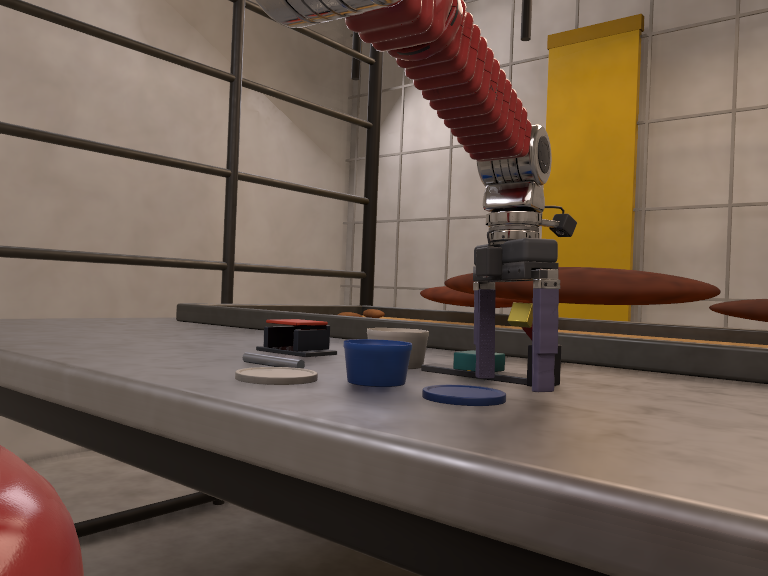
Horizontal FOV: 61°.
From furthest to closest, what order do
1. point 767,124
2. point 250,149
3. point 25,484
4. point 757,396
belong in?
point 250,149 → point 767,124 → point 757,396 → point 25,484

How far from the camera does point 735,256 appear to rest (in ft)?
10.32

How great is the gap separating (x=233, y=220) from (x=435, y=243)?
1921mm

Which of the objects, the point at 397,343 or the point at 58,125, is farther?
the point at 58,125

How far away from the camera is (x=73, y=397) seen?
86.1 cm

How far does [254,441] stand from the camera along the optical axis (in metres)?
0.63

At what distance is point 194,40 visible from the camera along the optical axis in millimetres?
3717

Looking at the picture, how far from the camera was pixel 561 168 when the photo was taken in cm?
359.6

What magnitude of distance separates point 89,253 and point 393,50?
6.024 feet

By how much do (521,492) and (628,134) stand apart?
3.29m

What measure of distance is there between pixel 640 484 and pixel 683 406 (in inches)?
14.48

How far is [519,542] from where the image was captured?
17.75 inches

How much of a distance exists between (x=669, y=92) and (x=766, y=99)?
0.45 meters

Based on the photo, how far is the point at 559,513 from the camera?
16.97 inches

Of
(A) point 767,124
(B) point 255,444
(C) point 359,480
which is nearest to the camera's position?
(C) point 359,480

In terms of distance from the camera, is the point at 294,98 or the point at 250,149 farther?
the point at 250,149

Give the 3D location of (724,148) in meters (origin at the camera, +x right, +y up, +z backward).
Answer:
(1.676, 0.687, -3.191)

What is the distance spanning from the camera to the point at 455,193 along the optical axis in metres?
4.17

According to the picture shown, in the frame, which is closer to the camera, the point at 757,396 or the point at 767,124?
the point at 757,396

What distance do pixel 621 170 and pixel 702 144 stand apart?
0.40m

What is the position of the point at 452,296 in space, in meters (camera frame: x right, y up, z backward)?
(0.223, -0.028, -2.111)

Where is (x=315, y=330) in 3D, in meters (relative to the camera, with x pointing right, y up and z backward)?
(-0.121, -0.075, -1.145)

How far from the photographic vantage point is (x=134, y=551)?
6.900 ft
